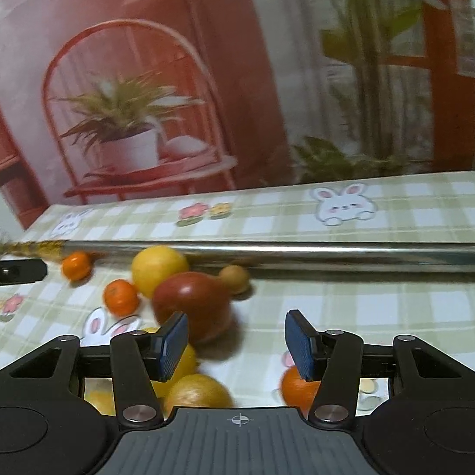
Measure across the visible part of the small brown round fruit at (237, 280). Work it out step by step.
True size ~ 2.9 cm
Edges: (226, 266), (246, 291)
Size in the image = sqrt((246 - 226)**2 + (291 - 266)**2) = 32 px
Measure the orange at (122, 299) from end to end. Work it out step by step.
True size ~ 3.8 cm
Edges: (107, 284), (134, 311)
Size in the image = sqrt((134 - 107)**2 + (311 - 284)**2) = 38 px
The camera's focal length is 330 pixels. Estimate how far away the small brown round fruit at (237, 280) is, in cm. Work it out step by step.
Depth = focal length * true size / size in the image = 330 * 2.9 / 32 = 29.9 cm
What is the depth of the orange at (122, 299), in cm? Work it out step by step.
Depth = focal length * true size / size in the image = 330 * 3.8 / 38 = 33.0 cm
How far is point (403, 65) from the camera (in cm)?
43.8
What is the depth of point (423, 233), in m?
0.29
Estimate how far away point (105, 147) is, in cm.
65.7
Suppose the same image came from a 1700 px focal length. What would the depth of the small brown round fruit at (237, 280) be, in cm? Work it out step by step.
Depth = focal length * true size / size in the image = 1700 * 2.9 / 32 = 154.1 cm
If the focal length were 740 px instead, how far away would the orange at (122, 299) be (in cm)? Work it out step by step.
Depth = focal length * true size / size in the image = 740 * 3.8 / 38 = 74.0 cm
